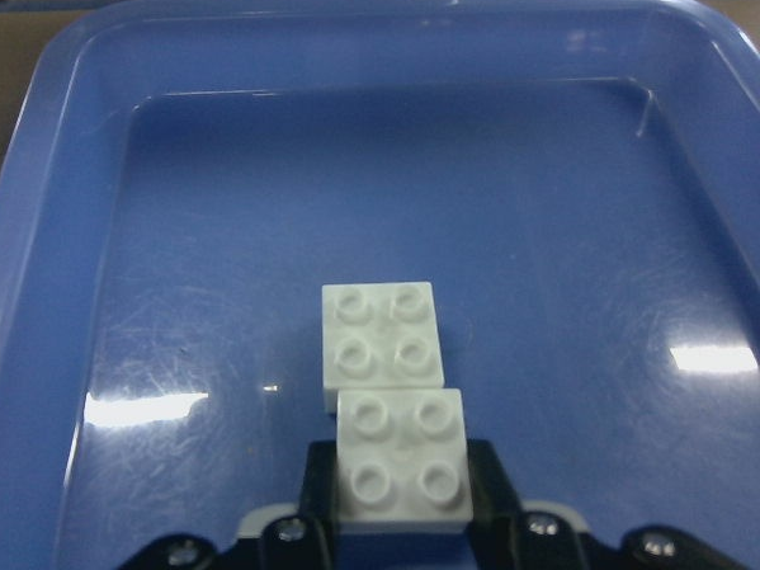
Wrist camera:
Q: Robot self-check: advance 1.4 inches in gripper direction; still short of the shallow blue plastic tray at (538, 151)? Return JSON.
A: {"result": true}
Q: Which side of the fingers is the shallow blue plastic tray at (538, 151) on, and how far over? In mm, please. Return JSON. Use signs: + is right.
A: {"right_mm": 59}
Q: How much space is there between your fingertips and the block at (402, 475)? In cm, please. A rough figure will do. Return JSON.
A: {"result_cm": 2}
